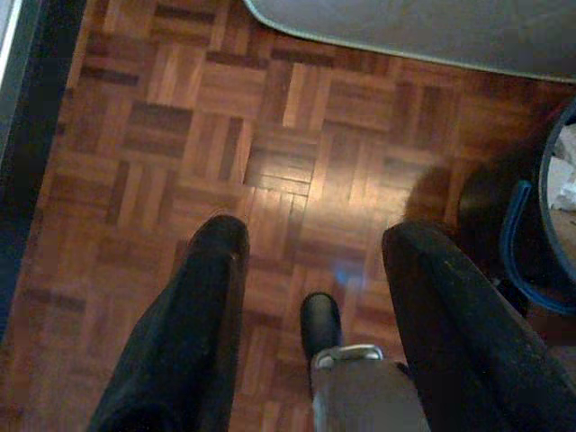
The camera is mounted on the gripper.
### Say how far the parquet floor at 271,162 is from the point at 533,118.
They're about 46.5 cm apart.

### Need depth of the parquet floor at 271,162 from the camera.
Roughly 65.9 cm from the viewpoint.

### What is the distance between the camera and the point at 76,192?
The point at 76,192 sits about 67.7 cm away.

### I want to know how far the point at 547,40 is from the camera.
The point at 547,40 sits about 53.6 cm away.

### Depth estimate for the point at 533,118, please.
Approximately 63.3 cm.

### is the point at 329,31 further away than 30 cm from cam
yes

